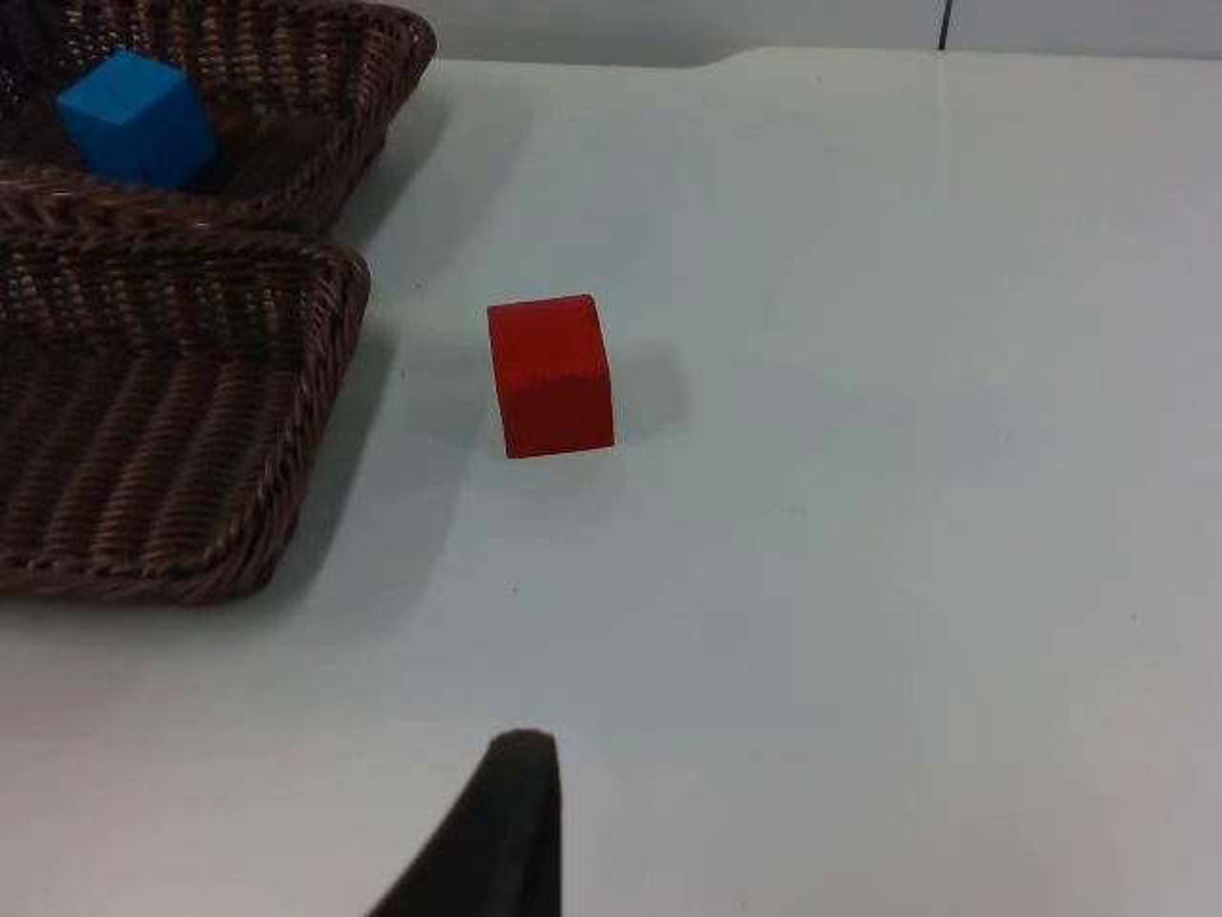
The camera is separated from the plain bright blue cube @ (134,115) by 59 cm.
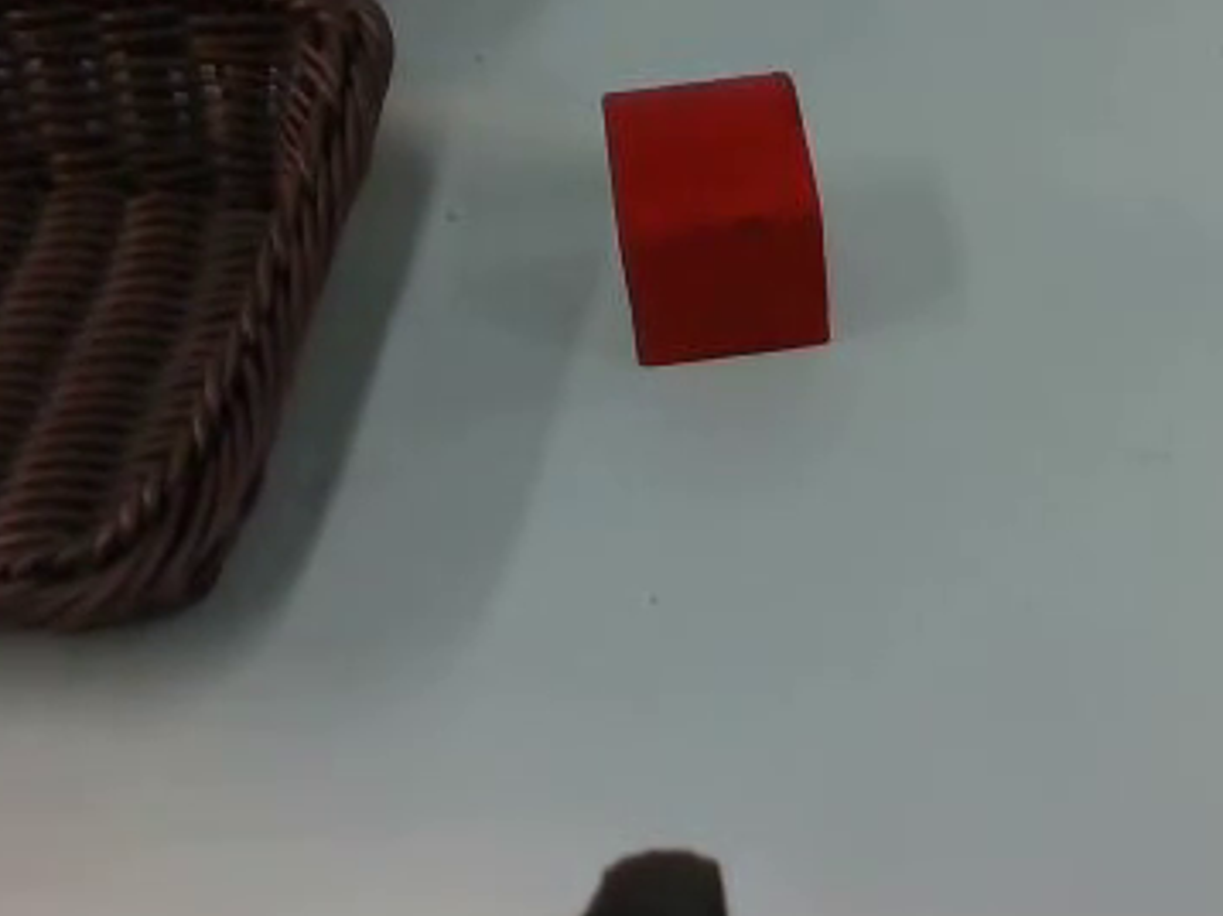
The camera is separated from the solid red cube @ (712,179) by 48 cm.
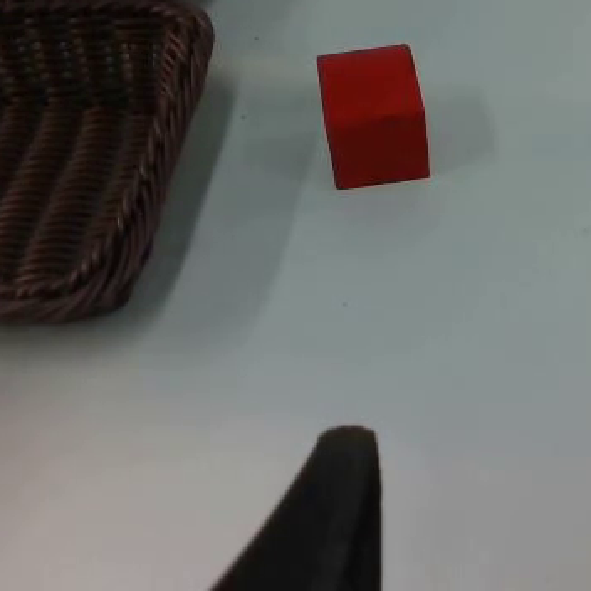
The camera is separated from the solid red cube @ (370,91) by 49 cm.
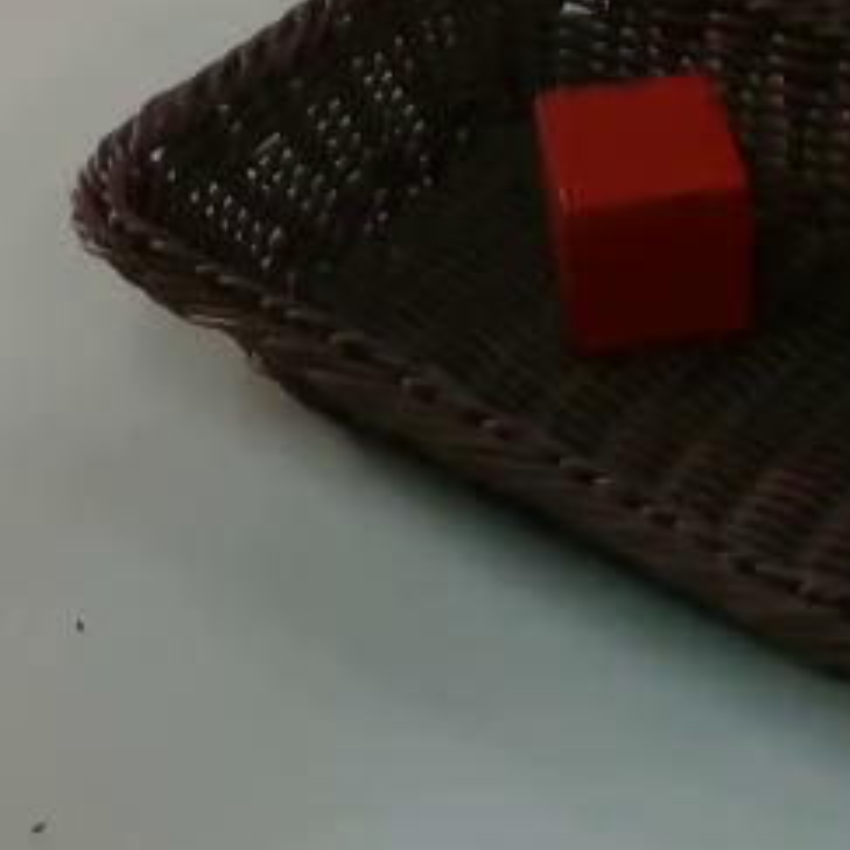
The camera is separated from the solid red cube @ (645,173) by 55 cm.
